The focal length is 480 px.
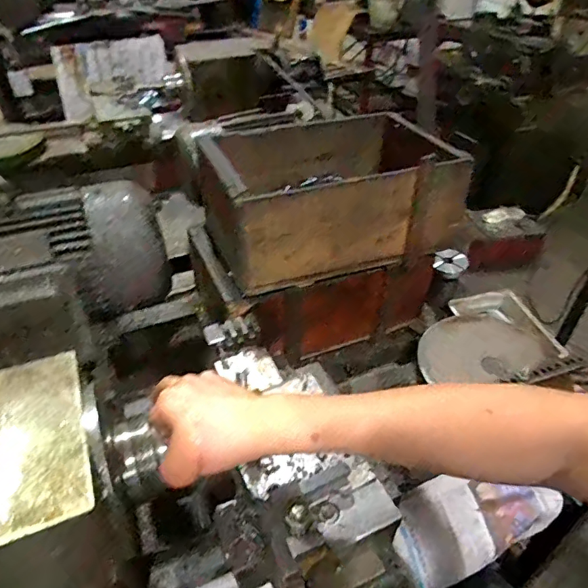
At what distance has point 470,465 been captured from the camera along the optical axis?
0.336 metres

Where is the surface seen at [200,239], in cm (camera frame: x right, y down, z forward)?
(-15.6, -9.2, 79.6)

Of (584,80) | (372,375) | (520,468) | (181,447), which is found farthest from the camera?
(584,80)

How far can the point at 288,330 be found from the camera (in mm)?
756

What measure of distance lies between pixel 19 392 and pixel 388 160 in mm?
661

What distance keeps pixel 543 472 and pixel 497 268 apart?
2.184 m

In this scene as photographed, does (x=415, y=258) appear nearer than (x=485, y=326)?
No

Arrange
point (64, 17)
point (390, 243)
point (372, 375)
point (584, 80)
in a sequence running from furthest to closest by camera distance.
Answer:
point (64, 17) > point (584, 80) > point (390, 243) > point (372, 375)

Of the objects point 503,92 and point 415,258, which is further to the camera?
point 503,92

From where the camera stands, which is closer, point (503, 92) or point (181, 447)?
point (181, 447)

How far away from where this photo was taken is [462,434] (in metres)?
0.329

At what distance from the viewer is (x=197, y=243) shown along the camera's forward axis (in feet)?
2.607

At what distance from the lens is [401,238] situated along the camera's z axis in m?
0.725

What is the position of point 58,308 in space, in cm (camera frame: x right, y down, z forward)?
(-28.6, 1.8, 57.8)

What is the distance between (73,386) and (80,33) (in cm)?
263.0

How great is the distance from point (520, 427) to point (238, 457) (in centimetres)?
19.6

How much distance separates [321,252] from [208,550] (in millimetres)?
395

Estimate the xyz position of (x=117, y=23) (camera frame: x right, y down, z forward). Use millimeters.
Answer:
(-917, -1400, 2451)

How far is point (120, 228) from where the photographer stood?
64.1cm

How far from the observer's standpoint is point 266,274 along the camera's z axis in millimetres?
651

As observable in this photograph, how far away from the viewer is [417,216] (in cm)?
70.0

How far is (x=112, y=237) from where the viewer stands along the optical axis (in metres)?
0.638

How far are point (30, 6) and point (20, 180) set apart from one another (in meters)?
1.557
